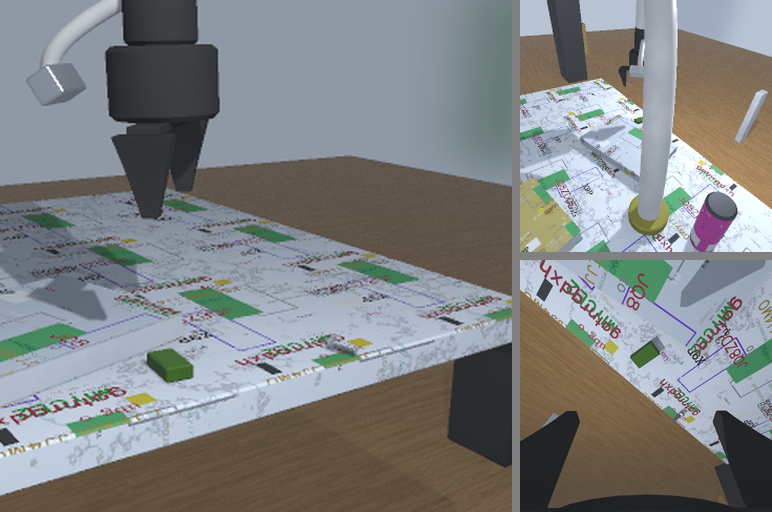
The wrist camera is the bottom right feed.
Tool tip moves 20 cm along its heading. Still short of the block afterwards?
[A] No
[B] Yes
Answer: A
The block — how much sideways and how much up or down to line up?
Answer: Left 0.1 cm, then up 0.8 cm.
